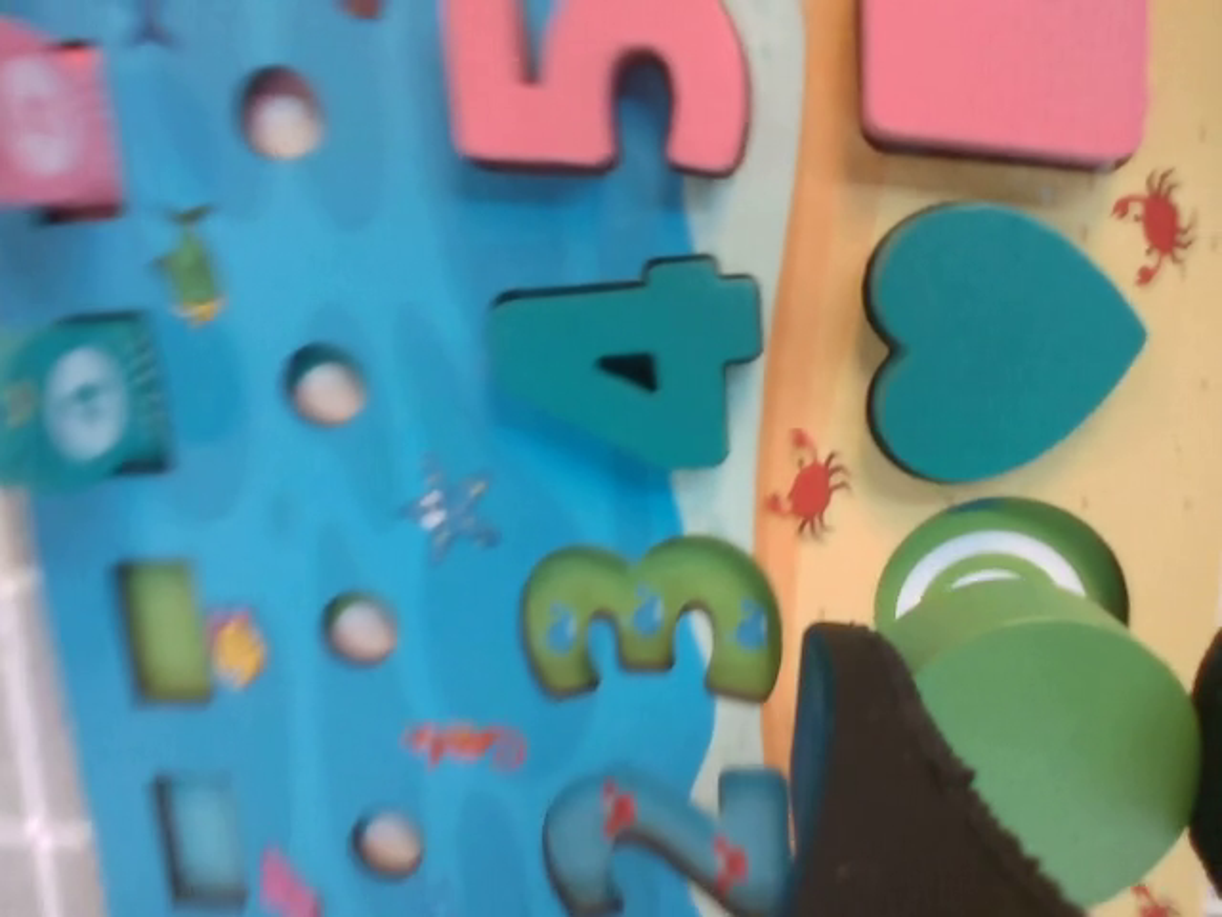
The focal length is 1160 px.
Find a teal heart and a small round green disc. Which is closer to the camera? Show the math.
Teal heart: at (1012, 335), depth ≈ 15.5 cm
Small round green disc: at (1072, 721), depth ≈ 11.7 cm
Compare the depths: 11.7 < 15.5
Closer to the camera: small round green disc
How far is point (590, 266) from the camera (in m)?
0.167
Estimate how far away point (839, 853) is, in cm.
7.0
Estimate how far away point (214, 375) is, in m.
0.182
